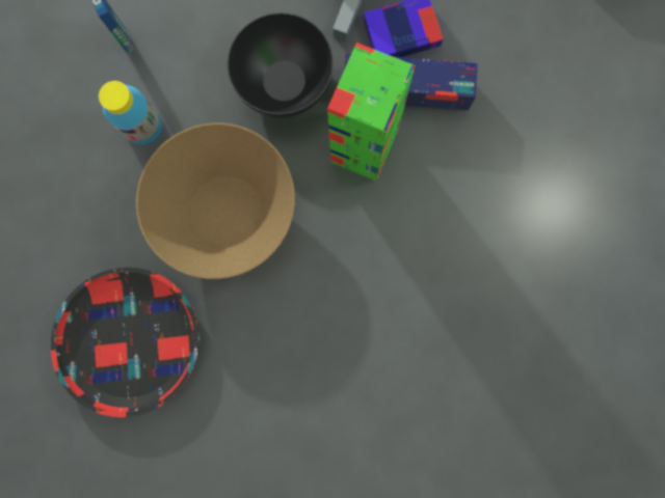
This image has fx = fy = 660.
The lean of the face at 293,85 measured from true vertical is 90 degrees.
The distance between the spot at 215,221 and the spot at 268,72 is 18.2 cm.
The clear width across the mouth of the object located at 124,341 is 14.7 cm.
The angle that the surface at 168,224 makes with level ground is 53 degrees.
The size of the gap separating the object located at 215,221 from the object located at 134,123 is 3.7 cm.
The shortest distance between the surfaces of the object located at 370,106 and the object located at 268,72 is 3.0 cm.
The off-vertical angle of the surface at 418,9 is 90 degrees.
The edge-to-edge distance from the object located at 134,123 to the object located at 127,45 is 6.6 cm.
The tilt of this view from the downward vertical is 8 degrees.
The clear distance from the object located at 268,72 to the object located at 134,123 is 9.0 cm.
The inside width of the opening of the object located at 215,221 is 15.8 cm.
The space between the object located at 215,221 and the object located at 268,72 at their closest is 3.0 cm.
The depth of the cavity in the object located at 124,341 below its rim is 1.6 cm.
